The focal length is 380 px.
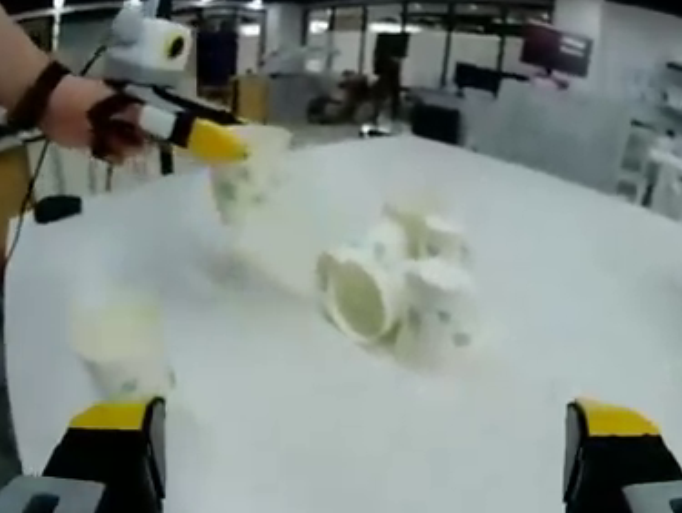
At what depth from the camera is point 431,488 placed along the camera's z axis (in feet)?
0.682

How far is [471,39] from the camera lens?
495.1 cm

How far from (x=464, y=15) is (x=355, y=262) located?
20.081ft

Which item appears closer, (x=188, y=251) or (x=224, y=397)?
(x=224, y=397)

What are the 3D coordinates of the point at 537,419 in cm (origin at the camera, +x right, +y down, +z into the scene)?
(15.1, 13.0, 25.4)

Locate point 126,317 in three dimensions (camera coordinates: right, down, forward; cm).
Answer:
(-14.1, 4.2, 22.4)

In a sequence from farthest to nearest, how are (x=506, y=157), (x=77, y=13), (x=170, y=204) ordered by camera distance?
(x=77, y=13), (x=506, y=157), (x=170, y=204)

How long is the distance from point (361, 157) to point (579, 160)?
0.616 m

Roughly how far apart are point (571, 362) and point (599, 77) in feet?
16.626

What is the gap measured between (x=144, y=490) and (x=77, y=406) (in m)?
0.239

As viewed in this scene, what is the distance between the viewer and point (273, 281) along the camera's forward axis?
42.0cm

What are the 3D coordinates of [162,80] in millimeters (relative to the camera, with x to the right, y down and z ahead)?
(-171, -162, 309)

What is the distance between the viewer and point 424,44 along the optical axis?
17.420ft

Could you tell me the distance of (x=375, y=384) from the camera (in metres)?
0.291

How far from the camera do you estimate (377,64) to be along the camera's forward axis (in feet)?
15.035

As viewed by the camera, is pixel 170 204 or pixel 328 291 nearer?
pixel 328 291

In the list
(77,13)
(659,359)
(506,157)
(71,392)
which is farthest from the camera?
(77,13)

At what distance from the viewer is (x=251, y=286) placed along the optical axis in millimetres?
407

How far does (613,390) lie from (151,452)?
356 mm

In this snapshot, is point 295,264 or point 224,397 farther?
point 295,264

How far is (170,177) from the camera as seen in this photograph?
73.5 centimetres

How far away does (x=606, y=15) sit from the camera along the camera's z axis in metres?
3.246

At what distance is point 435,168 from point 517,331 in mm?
620
